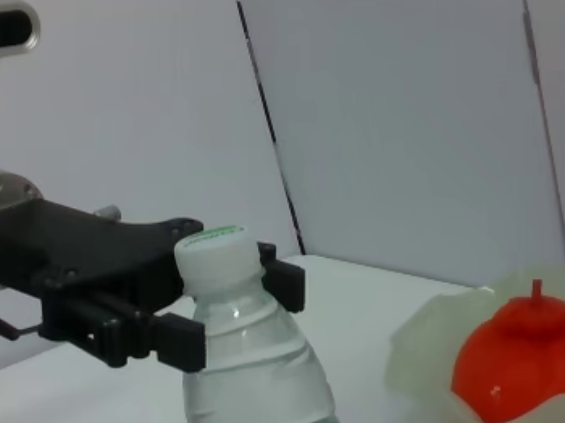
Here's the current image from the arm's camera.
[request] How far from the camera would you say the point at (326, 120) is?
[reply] Roughly 92.0cm.
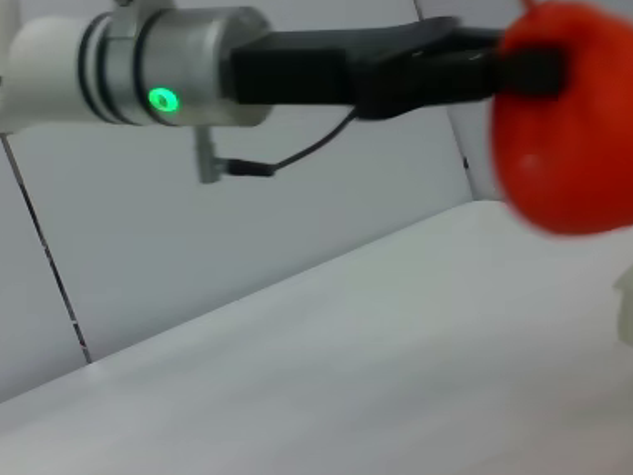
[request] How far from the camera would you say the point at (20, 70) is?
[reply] Roughly 52.8cm.
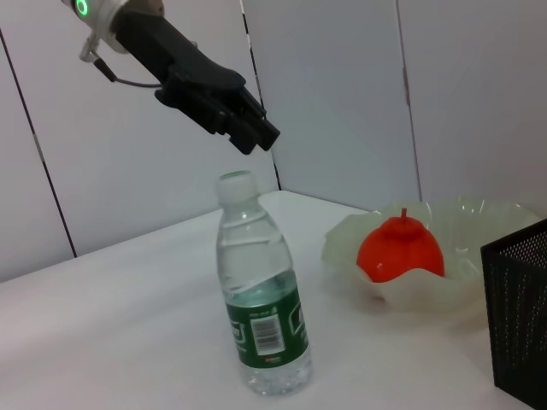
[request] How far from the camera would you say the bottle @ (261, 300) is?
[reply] Roughly 38.4cm.
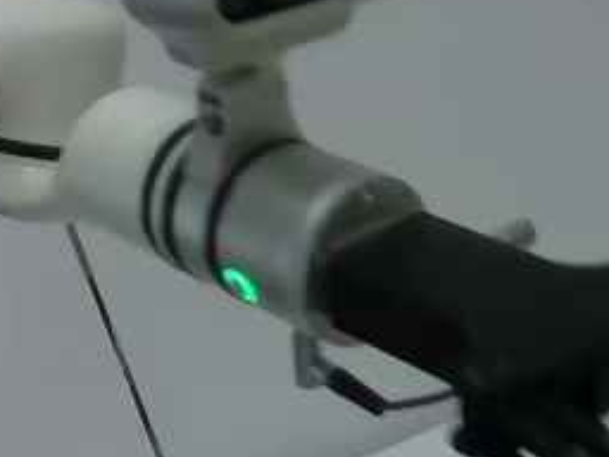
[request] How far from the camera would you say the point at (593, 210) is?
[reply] Roughly 95.1cm.
